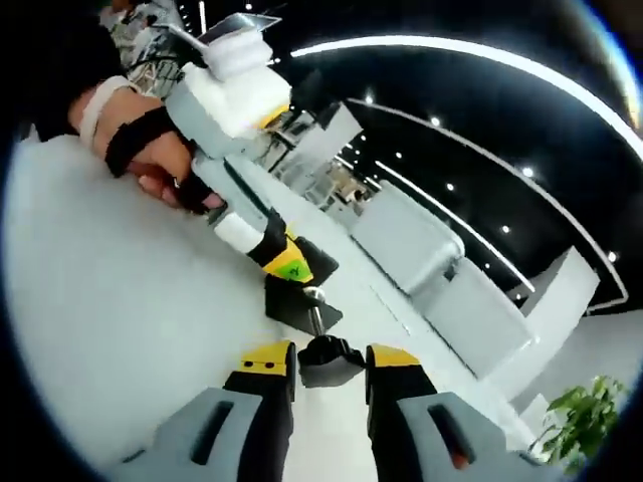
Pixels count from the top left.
Query: Straight-line distance, the spot at pixel (379, 327) to the black knob @ (328, 354)?
Result: 0.224m
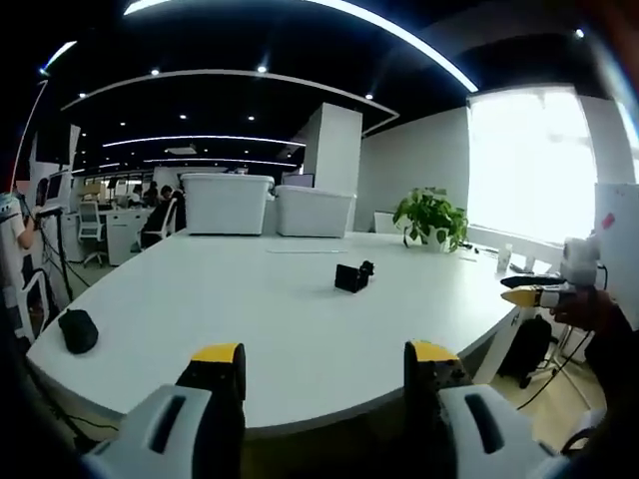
Query: Straight-line distance, the potted plant @ (429, 217) to the white counter @ (249, 328)?
Result: 0.950m
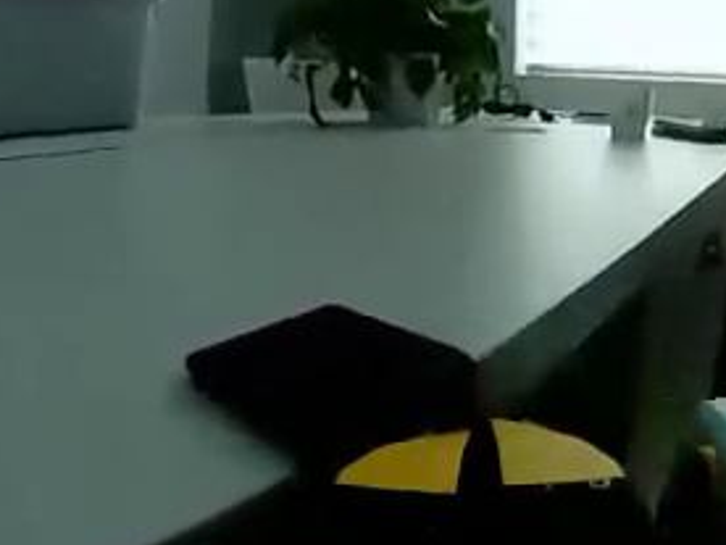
Query: Straight-line distance, the desktop @ (17, 280) to the spot at pixel (616, 30)?
Result: 2.566m
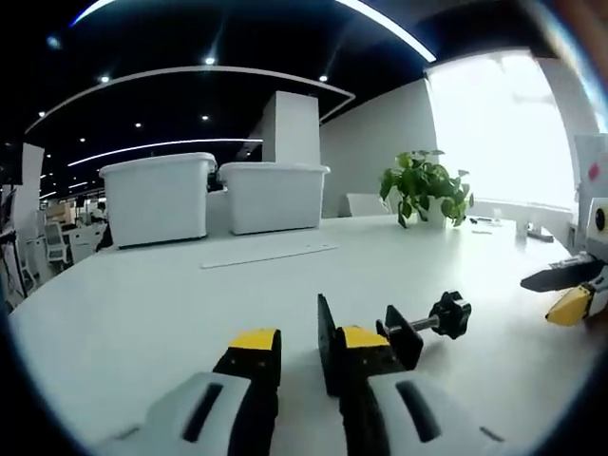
Query: Straight-line distance, the matte black clamp fixture @ (391, 330) to the storage bins @ (271, 199)?
Result: 0.630m
